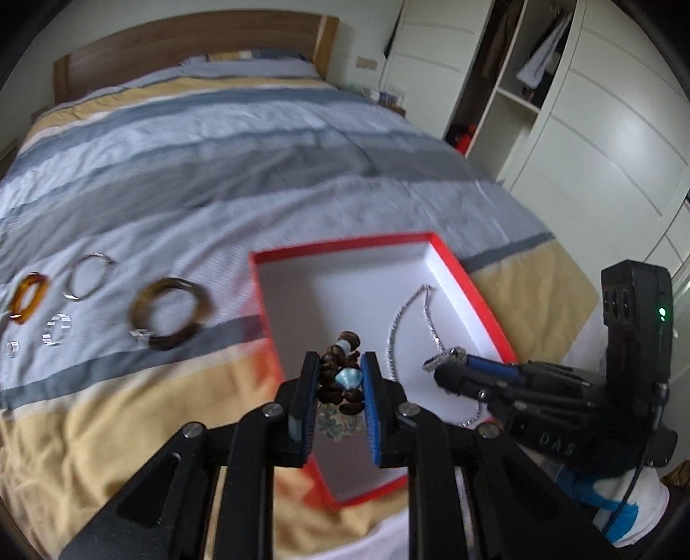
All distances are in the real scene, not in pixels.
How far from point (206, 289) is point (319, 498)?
201 millimetres

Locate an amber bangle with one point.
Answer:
(28, 297)

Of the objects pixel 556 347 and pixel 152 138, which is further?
pixel 152 138

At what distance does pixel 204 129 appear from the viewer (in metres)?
0.466

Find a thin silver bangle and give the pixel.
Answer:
(89, 276)

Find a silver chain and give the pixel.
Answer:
[392,336]

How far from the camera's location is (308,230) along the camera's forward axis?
30.1cm

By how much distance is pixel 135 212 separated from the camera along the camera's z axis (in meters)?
0.264

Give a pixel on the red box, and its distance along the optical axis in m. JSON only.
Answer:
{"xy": [447, 301], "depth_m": 0.282}

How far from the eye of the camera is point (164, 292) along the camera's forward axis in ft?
0.695

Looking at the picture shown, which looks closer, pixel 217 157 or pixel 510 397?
pixel 510 397

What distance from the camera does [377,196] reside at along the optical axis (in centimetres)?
36.8

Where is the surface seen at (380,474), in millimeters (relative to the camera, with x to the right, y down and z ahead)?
(29, 139, 163)

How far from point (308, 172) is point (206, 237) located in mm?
197

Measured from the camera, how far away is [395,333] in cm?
24.4

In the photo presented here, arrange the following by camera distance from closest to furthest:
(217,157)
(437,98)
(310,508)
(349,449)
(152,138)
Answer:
(310,508)
(349,449)
(217,157)
(152,138)
(437,98)

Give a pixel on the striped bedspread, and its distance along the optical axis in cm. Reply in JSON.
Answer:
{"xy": [216, 172], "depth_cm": 34.7}

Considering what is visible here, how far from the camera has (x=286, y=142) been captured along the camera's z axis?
0.445 metres

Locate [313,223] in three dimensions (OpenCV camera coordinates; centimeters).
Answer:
(-3.3, -8.0, 30.9)

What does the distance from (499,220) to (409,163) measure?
0.215m

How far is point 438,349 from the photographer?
243mm

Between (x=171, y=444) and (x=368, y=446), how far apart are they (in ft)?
0.520

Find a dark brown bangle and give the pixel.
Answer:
(173, 312)
